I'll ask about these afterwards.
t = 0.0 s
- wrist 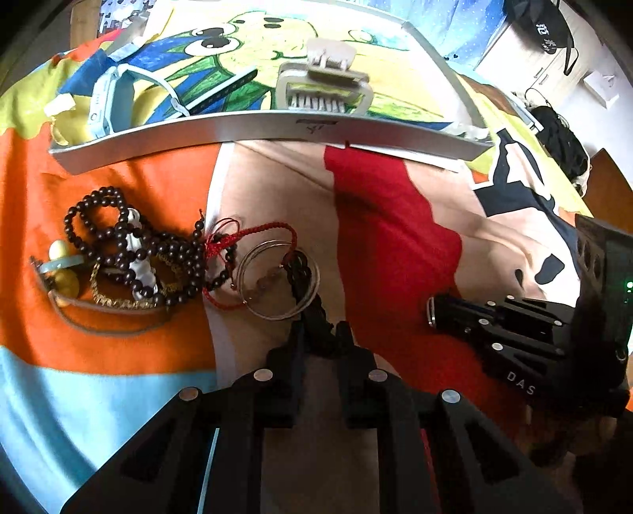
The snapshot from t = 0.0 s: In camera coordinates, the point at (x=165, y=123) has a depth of 93 mm.
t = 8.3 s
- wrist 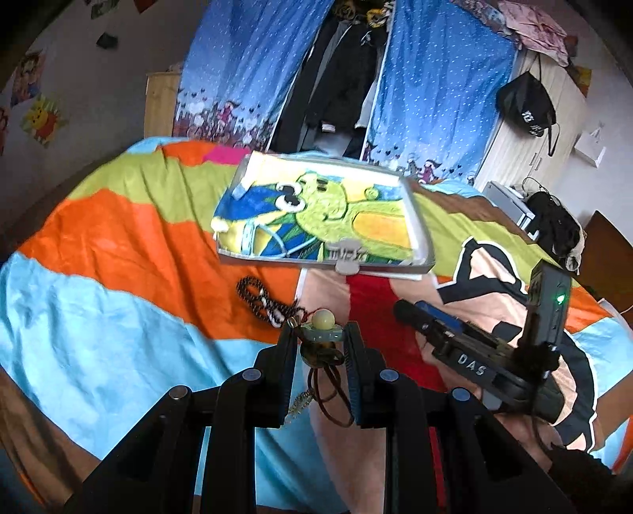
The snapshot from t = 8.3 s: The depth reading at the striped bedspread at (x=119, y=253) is 264 mm.
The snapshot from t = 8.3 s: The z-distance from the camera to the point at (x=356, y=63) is 829 mm.
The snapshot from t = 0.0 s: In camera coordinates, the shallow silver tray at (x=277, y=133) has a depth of 133 mm.
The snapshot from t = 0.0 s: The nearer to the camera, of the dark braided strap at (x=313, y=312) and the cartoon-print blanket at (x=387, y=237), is the dark braided strap.
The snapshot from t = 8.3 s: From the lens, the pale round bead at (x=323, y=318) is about 117 mm away.
